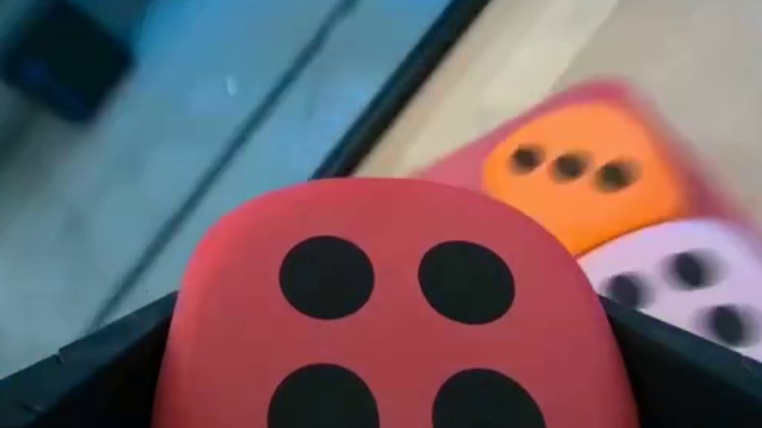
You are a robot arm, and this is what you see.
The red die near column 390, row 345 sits 26 millimeters from the gripper's fingertips.
